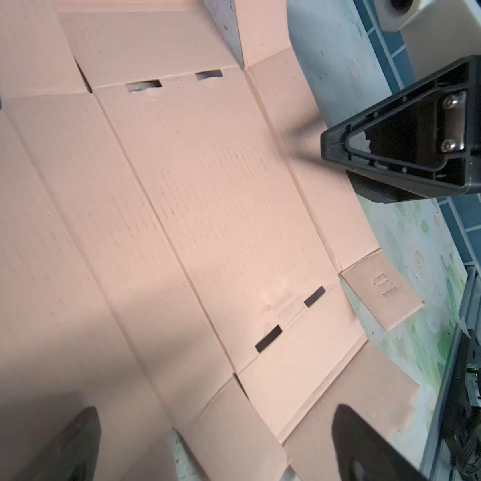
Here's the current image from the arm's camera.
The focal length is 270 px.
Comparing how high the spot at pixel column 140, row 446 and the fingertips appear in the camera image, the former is lower.
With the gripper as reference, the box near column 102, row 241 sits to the left.
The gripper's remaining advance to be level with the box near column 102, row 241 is 5 cm.
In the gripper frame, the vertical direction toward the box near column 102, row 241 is up.
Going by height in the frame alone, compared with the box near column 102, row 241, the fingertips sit lower.
